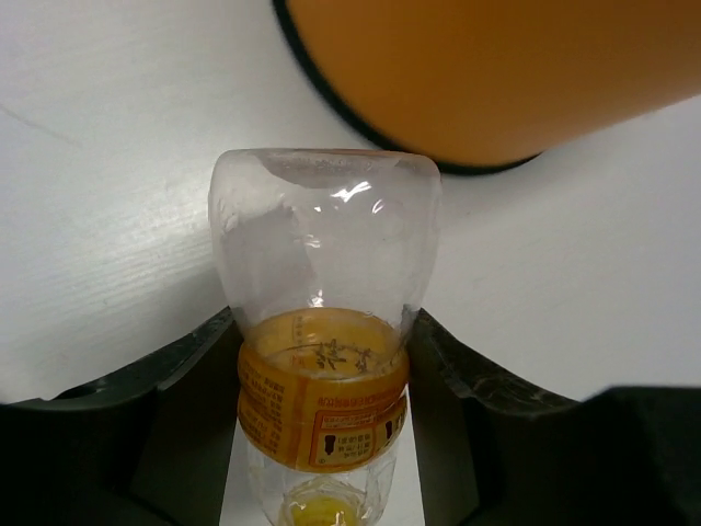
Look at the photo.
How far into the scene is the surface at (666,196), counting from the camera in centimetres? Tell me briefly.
The camera depth at the surface at (666,196) is 32.3cm.
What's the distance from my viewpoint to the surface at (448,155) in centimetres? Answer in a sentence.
The distance between the lens and the surface at (448,155) is 24.0cm.
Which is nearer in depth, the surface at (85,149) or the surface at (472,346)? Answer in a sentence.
The surface at (85,149) and the surface at (472,346) differ in depth, and the closer of them is the surface at (85,149).
